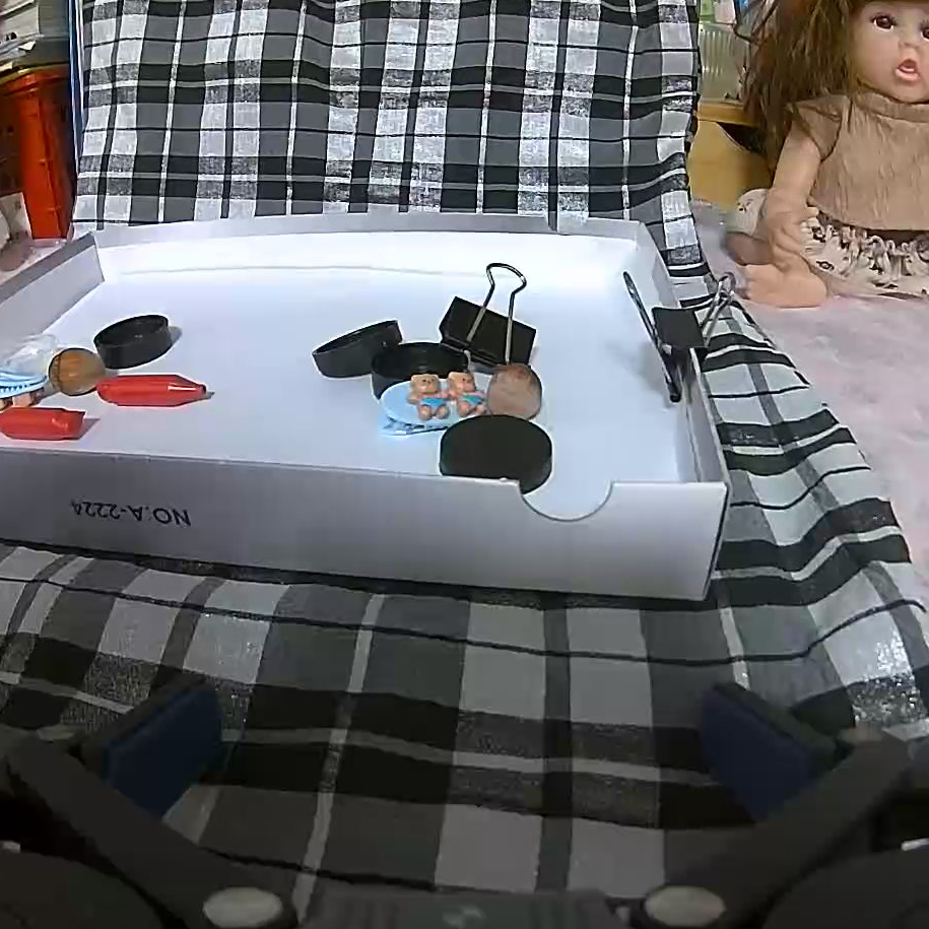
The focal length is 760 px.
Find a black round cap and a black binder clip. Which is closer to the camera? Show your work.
Black round cap: pixel (483, 446), depth ≈ 22.5 cm
Black binder clip: pixel (494, 340), depth ≈ 26.3 cm
Comparison: 22.5 < 26.3
Closer to the camera: black round cap
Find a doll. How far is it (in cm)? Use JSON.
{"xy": [872, 92], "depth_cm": 32.3}
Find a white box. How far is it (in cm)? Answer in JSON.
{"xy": [280, 469], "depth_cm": 17.1}
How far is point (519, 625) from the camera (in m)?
0.18
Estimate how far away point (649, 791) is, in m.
0.14
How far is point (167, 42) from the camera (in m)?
0.39
